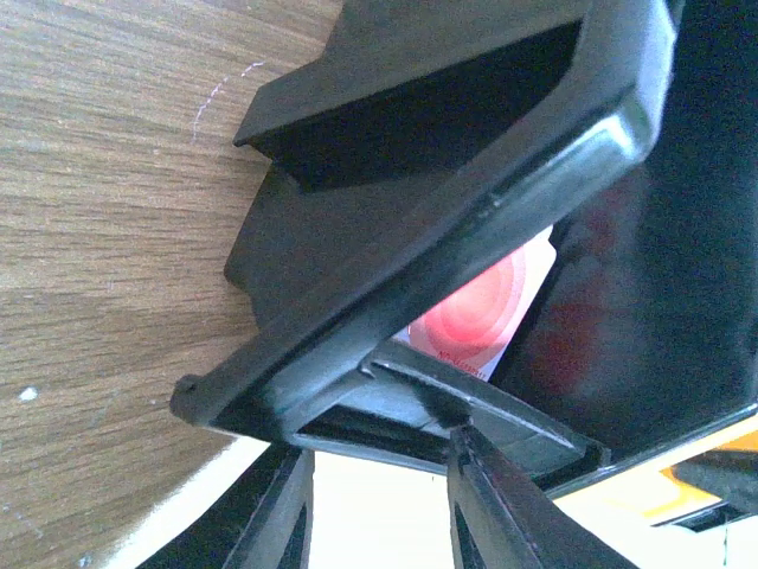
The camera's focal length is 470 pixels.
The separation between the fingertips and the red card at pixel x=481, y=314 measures 2.3 in.
